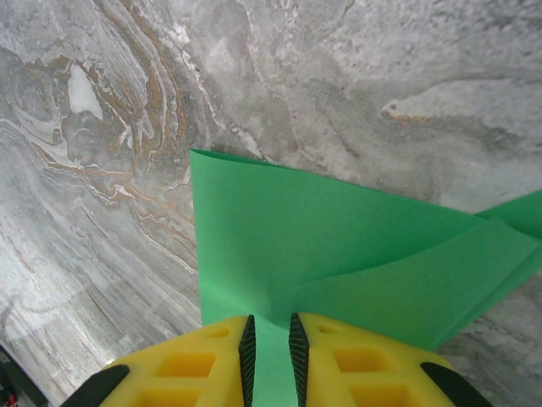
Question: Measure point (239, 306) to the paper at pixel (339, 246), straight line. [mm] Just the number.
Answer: 44

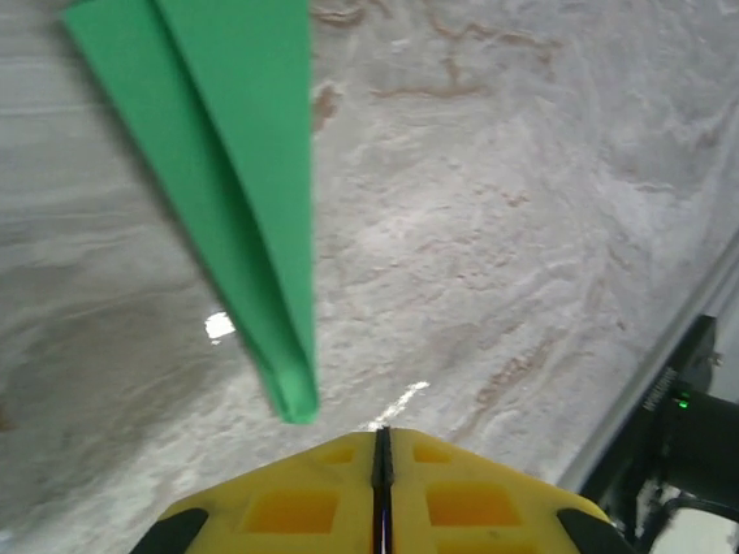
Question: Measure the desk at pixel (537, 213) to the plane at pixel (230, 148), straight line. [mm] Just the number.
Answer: 127

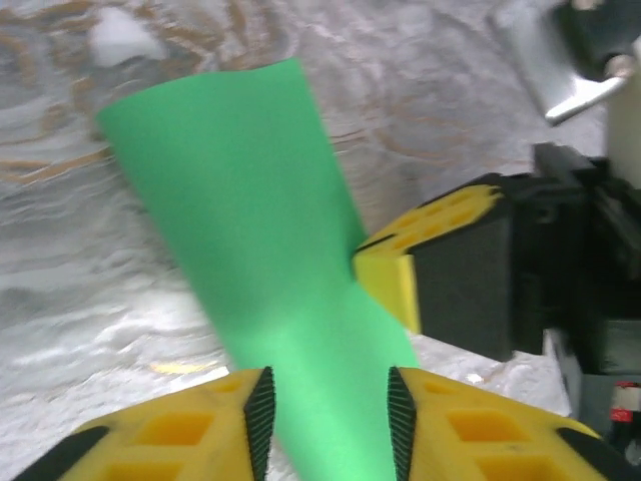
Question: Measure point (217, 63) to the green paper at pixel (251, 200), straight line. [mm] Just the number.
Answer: 52

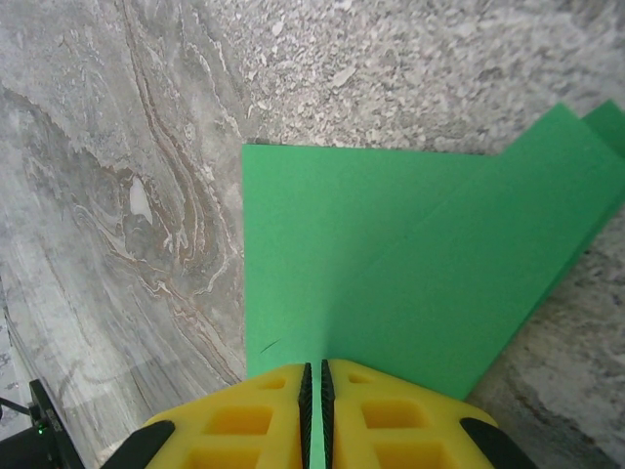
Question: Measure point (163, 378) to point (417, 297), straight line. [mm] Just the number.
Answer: 151

